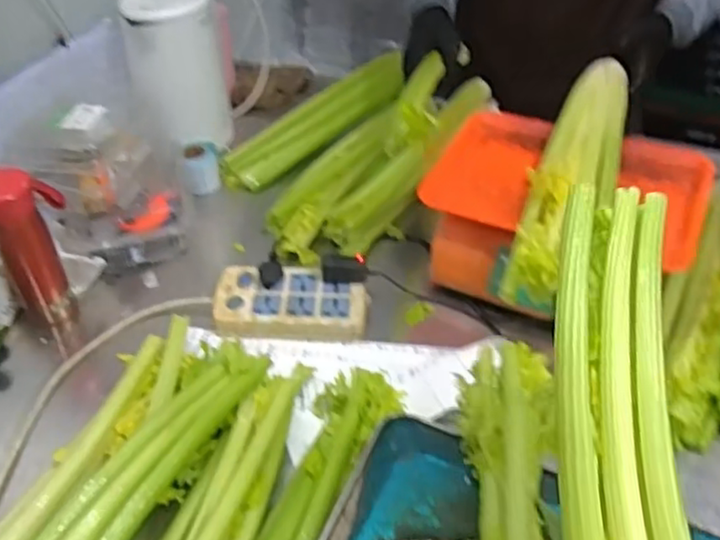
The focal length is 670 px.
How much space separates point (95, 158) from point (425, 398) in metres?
0.49

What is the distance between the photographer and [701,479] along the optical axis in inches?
26.74

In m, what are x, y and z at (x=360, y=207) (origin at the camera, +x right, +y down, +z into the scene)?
(-0.004, -0.086, 0.923)

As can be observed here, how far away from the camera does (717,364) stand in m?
0.74

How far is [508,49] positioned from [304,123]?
34.1 cm

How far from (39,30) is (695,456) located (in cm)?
90.9

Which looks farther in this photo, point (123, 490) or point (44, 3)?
point (44, 3)

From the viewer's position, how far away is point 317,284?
820 millimetres

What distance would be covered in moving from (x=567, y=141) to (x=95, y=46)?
2.138 feet

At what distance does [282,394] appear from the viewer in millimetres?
665

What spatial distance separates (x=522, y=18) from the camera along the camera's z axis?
1061mm

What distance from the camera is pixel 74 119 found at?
0.79 meters

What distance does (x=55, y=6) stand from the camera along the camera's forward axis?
84.8 cm

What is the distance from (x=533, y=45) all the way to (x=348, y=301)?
552 mm

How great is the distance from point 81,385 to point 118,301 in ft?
0.41

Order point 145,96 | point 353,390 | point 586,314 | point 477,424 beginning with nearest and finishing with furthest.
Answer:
point 586,314 < point 477,424 < point 353,390 < point 145,96

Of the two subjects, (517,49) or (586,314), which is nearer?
(586,314)

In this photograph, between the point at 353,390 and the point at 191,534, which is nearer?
the point at 191,534

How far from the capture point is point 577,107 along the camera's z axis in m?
0.86

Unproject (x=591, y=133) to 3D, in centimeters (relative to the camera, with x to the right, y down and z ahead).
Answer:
(26.8, -16.0, 82.8)

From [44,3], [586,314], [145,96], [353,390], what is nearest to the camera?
[586,314]

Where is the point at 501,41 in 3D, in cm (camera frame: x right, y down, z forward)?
(21.5, -35.8, 108.3)

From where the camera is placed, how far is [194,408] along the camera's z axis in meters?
0.63
